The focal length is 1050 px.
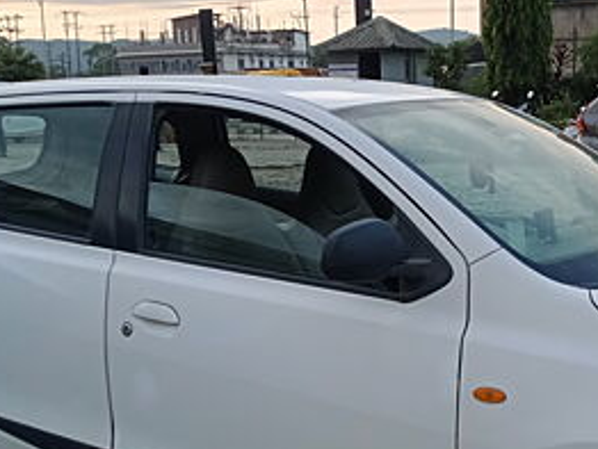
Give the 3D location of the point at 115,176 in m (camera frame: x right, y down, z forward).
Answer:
(-0.57, -0.15, 3.45)

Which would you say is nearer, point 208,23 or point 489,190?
point 489,190

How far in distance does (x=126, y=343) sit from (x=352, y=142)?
3.00ft

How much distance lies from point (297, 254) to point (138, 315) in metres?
0.53

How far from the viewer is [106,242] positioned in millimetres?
3388

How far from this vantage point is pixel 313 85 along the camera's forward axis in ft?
11.6

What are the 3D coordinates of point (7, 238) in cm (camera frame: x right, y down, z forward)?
(-94, 5, 363)

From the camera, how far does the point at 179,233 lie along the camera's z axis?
3.29 metres

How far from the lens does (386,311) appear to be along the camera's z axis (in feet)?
9.10

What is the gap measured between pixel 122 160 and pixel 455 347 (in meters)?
1.35

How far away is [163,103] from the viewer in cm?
346

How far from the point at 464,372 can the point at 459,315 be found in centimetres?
15

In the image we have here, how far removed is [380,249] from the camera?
268cm

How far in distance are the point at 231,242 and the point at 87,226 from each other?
526 millimetres

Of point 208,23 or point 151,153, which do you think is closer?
point 151,153

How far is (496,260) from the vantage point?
8.81ft

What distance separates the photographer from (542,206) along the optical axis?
3106mm

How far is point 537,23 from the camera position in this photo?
94.6 ft

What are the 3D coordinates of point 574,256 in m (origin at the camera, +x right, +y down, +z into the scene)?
(0.76, 0.09, 2.84)

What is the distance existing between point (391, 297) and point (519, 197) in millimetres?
580
